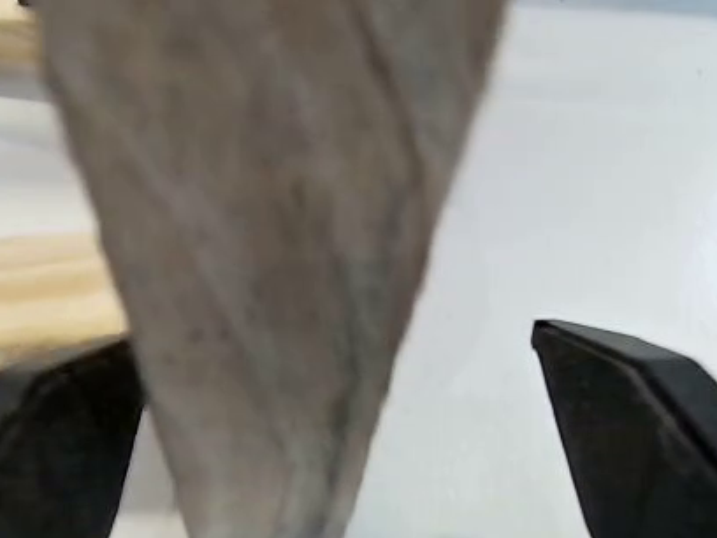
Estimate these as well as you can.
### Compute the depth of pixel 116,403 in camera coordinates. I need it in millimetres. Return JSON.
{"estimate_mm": 73}

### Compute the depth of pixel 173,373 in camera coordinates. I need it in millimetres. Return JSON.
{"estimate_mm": 70}

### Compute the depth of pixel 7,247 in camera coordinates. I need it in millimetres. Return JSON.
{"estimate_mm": 133}

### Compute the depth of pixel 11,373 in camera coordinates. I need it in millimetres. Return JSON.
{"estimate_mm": 64}

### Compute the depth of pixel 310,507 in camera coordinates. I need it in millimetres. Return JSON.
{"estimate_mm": 88}

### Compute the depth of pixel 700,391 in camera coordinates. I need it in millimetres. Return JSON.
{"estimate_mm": 66}

